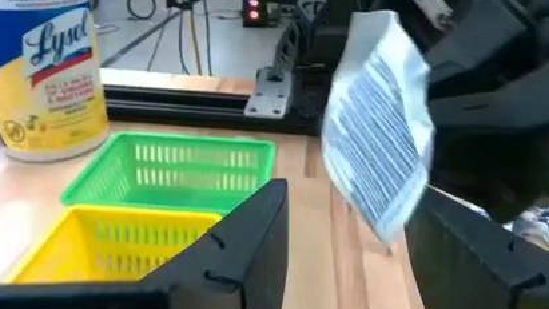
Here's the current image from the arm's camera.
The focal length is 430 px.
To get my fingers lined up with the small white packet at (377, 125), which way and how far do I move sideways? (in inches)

0.2 inches right

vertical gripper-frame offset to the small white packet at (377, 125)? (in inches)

0.8 inches up

